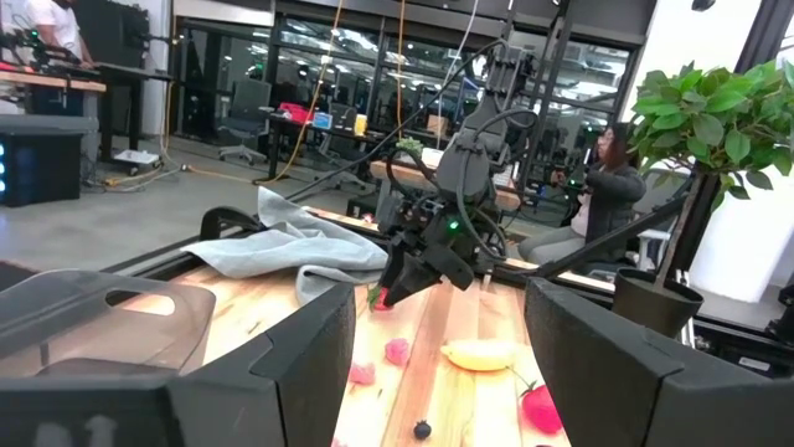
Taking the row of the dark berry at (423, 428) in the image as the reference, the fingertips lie above it.
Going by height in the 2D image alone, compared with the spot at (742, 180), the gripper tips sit lower.
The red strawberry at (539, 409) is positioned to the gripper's right.
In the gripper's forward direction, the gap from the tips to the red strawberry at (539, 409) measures 21.4 cm.
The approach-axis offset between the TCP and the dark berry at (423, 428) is 17.2 cm.
